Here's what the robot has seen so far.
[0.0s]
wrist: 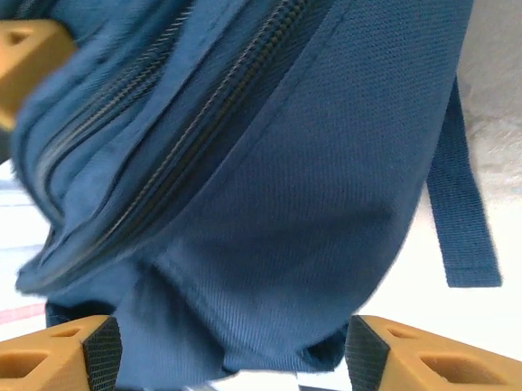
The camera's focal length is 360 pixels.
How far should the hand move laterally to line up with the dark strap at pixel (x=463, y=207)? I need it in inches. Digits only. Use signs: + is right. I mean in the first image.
+4.6

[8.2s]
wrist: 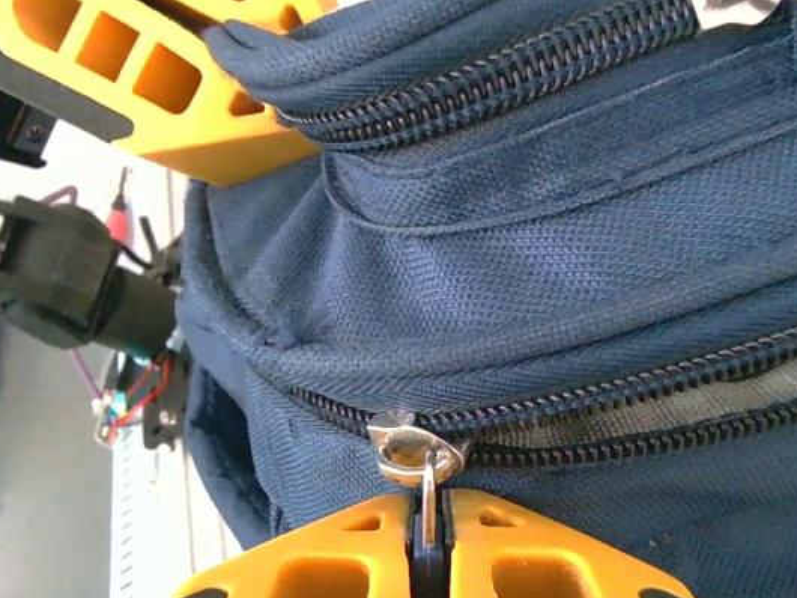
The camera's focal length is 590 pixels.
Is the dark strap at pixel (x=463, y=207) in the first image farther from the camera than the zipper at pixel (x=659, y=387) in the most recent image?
Yes

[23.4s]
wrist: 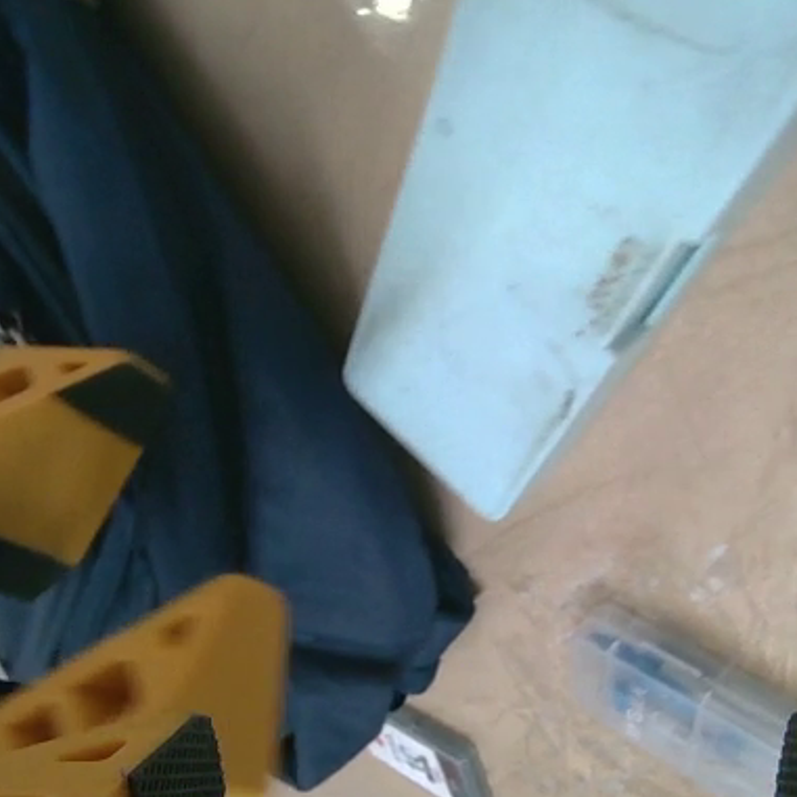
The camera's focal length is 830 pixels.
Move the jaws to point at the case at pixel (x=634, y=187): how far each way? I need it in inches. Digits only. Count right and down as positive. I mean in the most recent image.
(+0.9, -1.9)

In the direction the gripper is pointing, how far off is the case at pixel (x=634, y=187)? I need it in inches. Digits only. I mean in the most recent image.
3.2

